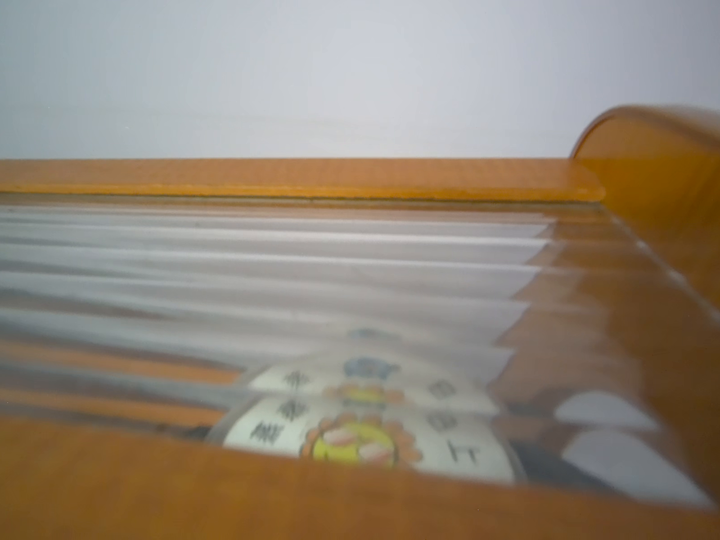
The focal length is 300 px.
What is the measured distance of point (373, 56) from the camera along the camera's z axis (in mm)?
276

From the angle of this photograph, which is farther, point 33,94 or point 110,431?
point 33,94

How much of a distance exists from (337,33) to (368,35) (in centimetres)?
2.8

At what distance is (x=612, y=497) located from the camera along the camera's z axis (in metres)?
0.07

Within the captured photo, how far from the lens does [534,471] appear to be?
0.07m

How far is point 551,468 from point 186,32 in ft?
1.25

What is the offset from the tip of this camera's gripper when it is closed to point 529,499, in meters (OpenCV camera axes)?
(0.034, -0.013, -0.040)

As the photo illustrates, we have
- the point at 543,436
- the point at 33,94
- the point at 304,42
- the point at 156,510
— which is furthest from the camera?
the point at 33,94

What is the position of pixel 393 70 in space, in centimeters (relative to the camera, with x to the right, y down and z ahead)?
(3.1, -17.1, 28.0)

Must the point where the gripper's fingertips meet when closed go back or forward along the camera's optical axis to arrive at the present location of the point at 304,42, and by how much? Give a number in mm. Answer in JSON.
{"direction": "forward", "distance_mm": 177}

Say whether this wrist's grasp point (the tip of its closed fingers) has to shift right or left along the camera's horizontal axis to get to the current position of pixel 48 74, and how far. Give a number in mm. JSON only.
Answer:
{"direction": "left", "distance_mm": 319}

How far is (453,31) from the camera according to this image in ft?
0.88

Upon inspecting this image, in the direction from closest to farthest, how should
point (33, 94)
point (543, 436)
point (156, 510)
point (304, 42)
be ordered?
point (156, 510), point (543, 436), point (304, 42), point (33, 94)

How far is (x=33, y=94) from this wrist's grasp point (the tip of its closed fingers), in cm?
46.5

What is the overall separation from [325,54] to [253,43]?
6.7 cm

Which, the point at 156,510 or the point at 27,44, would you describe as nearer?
the point at 156,510

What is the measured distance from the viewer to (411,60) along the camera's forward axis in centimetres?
27.7

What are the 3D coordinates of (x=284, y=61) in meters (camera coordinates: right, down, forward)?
(-0.071, -0.181, 0.280)

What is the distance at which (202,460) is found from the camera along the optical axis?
0.05 m

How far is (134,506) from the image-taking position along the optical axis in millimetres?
44

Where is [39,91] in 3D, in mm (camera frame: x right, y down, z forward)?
(-341, -177, 306)

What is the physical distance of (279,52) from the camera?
0.28 metres

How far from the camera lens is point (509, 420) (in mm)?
122

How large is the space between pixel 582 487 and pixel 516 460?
1.3cm

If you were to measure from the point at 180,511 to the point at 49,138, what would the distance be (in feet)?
1.53
